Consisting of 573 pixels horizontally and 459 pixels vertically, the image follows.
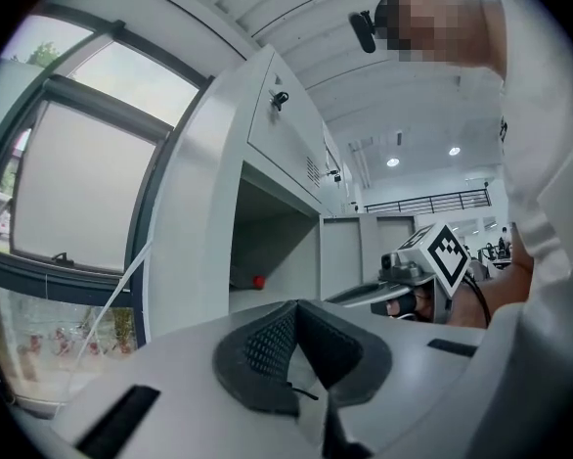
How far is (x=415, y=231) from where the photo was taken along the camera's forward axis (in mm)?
308

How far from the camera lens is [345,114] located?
57.23 inches

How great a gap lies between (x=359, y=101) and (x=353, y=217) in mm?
1803

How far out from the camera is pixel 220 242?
0.145 m

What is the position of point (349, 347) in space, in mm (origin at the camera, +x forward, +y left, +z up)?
(58, -31, -59)

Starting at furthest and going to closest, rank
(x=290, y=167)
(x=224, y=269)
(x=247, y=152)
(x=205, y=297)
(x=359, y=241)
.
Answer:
(x=359, y=241)
(x=290, y=167)
(x=247, y=152)
(x=224, y=269)
(x=205, y=297)

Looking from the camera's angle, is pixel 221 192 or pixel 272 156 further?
pixel 272 156

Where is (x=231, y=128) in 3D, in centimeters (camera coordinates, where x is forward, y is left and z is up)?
(16.7, 7.3, 13.3)

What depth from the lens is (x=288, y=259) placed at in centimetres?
43.0

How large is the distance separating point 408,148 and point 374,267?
17.732 ft

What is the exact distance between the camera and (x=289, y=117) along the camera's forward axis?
0.304 m

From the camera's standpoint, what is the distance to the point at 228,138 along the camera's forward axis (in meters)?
0.163

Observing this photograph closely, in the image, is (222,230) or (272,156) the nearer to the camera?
(222,230)

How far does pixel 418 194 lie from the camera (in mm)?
4292

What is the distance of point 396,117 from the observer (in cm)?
118.3

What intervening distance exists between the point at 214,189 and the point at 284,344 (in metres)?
0.154

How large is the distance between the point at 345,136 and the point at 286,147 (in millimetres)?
1757

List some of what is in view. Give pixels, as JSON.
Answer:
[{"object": "window", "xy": [80, 194]}]
